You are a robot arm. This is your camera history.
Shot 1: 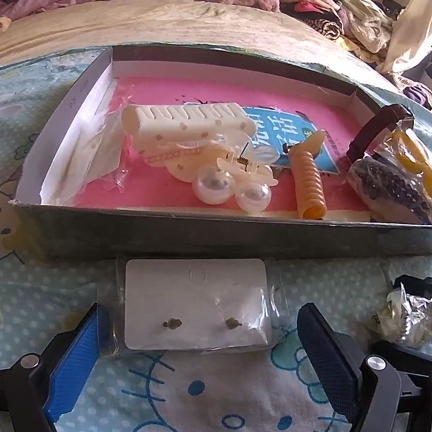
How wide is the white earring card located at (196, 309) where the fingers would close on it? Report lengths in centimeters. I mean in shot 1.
3.9

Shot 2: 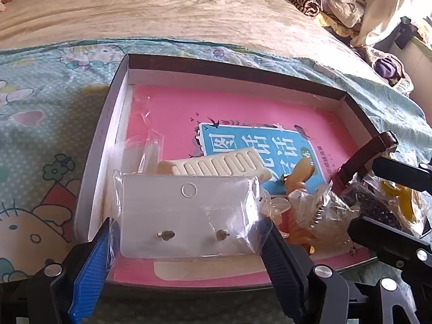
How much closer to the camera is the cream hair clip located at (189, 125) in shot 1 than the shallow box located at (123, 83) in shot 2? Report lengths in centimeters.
10.6

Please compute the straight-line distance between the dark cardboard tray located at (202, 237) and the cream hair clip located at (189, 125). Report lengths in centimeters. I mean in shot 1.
6.0

